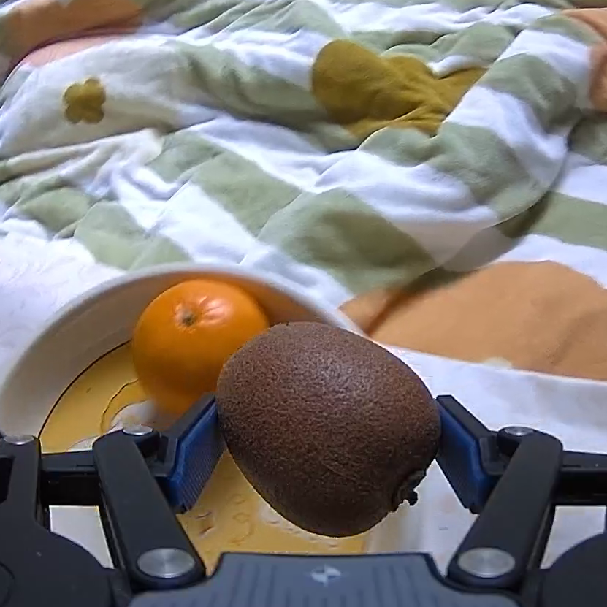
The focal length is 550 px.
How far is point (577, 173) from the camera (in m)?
0.51
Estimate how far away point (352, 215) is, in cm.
42.1
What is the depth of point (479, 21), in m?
0.62
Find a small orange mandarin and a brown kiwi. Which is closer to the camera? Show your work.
Small orange mandarin: at (188, 332), depth ≈ 19.8 cm
Brown kiwi: at (330, 425), depth ≈ 11.1 cm
Depths: 11.1 < 19.8
Closer: brown kiwi
